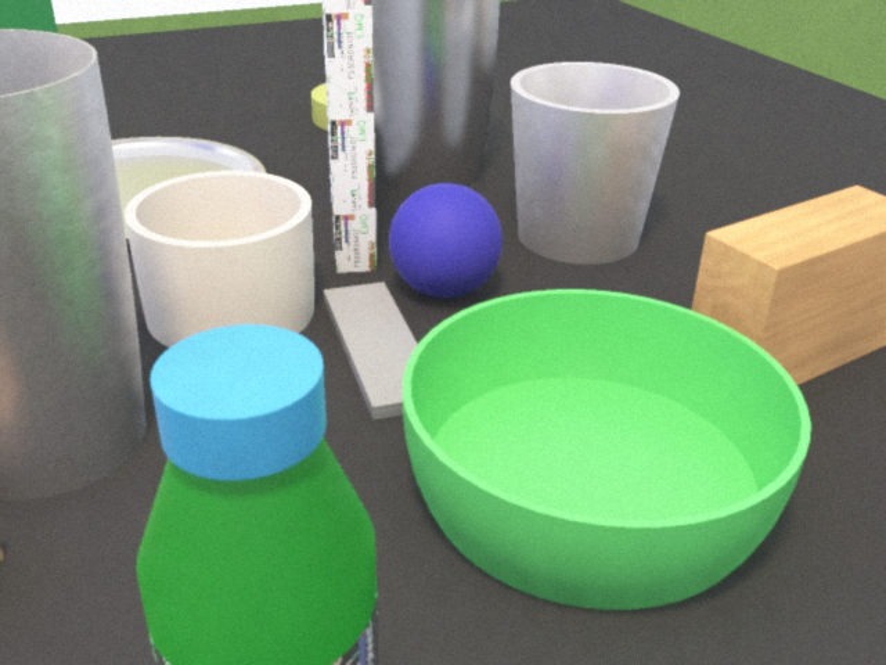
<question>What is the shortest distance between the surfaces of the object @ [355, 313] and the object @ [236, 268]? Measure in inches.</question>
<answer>approx. 0.2 inches</answer>
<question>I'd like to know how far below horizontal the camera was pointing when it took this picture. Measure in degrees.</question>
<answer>approx. 32°</answer>
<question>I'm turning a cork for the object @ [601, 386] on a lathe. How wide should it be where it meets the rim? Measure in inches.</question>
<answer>approx. 5.4 inches</answer>
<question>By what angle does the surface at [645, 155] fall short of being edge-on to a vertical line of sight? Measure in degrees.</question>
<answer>approx. 6°</answer>
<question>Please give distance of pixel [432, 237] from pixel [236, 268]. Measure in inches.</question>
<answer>approx. 3.7 inches</answer>
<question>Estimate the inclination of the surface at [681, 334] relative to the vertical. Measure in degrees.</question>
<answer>approx. 3°</answer>
